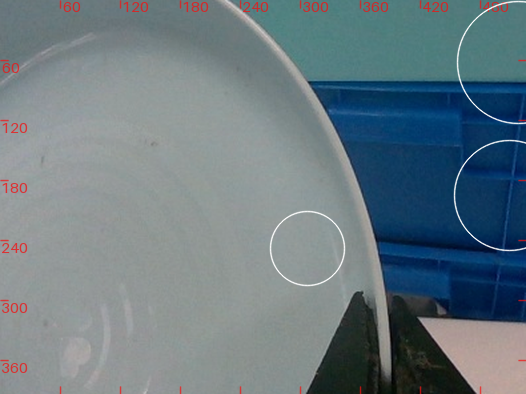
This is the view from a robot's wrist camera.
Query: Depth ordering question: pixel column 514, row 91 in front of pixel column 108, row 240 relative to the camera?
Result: No.
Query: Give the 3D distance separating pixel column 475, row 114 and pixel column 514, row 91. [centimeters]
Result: 3.4
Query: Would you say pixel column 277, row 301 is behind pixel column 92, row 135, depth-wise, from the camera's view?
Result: No.
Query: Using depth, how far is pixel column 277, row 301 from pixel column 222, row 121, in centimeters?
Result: 4.2
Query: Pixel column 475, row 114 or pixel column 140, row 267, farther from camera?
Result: pixel column 475, row 114
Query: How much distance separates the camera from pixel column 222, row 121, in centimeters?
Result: 12.2
